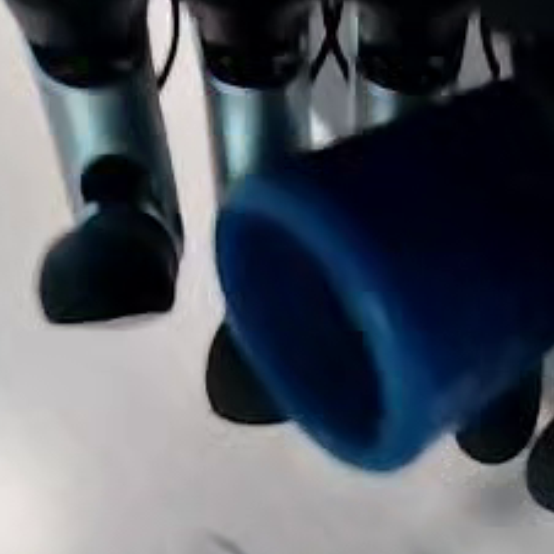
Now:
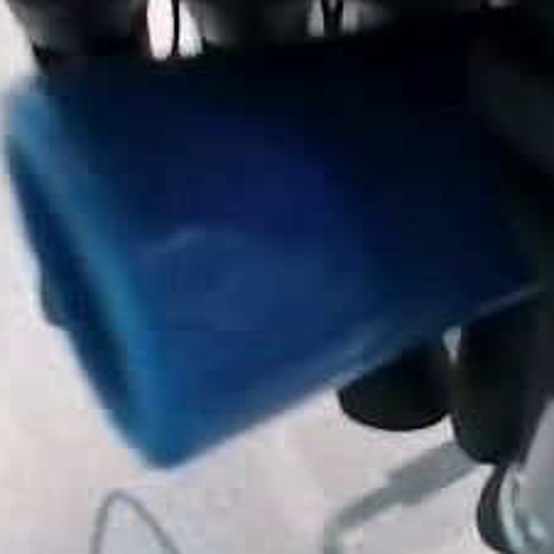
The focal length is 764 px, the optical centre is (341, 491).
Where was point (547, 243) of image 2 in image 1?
on the gripper
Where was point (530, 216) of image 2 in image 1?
on the gripper
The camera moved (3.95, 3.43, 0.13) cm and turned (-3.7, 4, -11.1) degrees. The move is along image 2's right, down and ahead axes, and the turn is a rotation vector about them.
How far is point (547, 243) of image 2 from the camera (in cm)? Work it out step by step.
In image 1: it moves with the camera, so can't triangulate
Estimated depth ~ 6.2 cm
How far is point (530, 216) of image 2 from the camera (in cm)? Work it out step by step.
In image 1: it moves with the camera, so can't triangulate
Estimated depth ~ 6.3 cm
